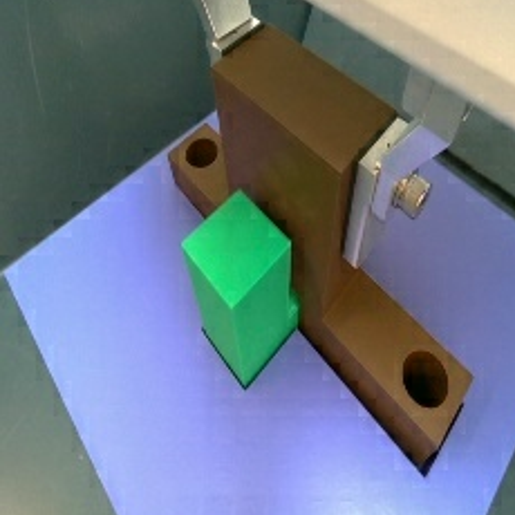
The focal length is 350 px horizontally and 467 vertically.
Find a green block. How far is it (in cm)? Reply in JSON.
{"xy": [238, 260], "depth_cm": 12.8}
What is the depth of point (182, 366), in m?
0.167
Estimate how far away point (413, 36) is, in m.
0.068
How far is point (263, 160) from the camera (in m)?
0.132
